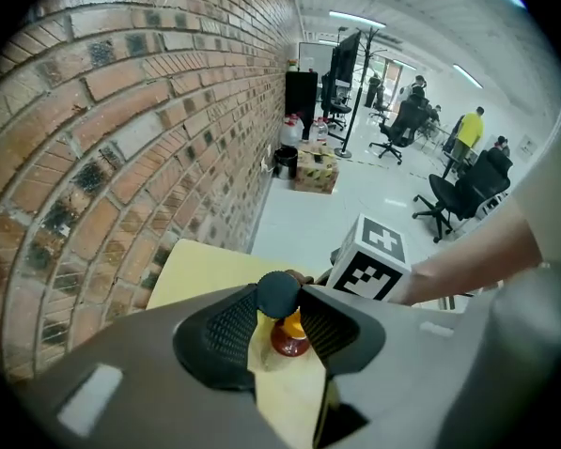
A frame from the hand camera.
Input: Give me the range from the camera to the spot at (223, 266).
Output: 310 mm
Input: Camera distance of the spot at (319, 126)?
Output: 1685 mm
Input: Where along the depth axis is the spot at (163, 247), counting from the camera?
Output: 302 mm
